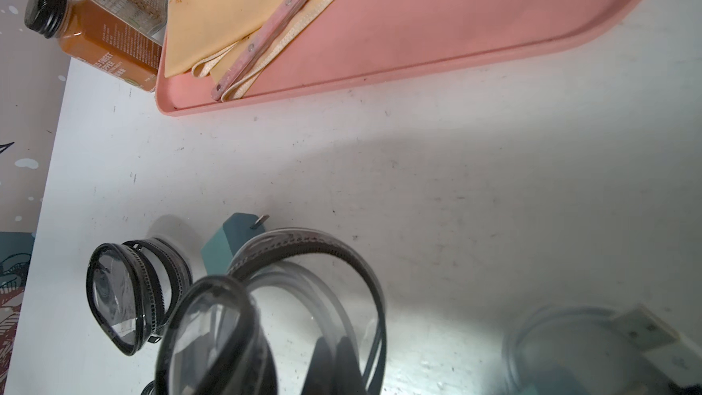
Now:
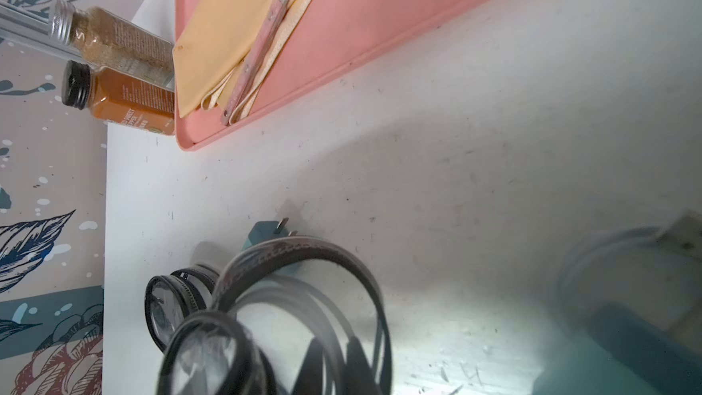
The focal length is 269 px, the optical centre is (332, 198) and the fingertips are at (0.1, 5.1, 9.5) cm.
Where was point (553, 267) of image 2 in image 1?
[515, 323]
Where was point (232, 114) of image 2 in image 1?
[226, 91]
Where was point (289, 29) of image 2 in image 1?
[305, 21]
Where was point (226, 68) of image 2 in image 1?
[228, 39]
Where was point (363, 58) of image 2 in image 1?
[378, 77]
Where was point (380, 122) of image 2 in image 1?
[381, 145]
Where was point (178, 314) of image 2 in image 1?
[127, 288]
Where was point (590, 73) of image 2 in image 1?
[583, 156]
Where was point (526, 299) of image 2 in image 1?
[485, 347]
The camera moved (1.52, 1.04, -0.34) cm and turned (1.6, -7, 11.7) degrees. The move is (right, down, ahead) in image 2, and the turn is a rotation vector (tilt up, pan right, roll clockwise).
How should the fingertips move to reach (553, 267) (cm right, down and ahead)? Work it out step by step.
In image 1: (515, 323)
Lens distortion: small
With the camera's turn undone = (515, 323) rotated by (-1.6, 7, -11.7) degrees = (596, 298)
Shift in x = 596 - 553 = 43 px
Pixels from centre = 596 - 332 = 264 px
Depth = (focal length * move right - pixels from centre * move ahead) / shift = (269 * 1.52 - 264 * (-0.34)) / 43 = (408.88 - (-89.76)) / 43 = 498.64 / 43 = 11.6 cm
Right of the camera: about 9.6 cm
Down from the camera: about 2.8 cm
Offset = (right, down, depth) - fingertips = (9.6, 2.8, 11.6) - (0.1, 5.1, 9.5) = (9.5, -2.3, 2.1) cm
If I closed now, would that point be between the fingertips? no
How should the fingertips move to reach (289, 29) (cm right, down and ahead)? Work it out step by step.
In image 1: (305, 21)
Lens distortion: small, but non-square pixels can throw off triangulation
Depth: about 22.1 cm
Right of the camera: about -3.6 cm
Down from the camera: about -12.9 cm
Offset = (right, down, depth) - fingertips = (-3.6, -12.9, 22.1) - (0.1, 5.1, 9.5) = (-3.7, -18.0, 12.6) cm
If I closed now, would that point be between the fingertips? no
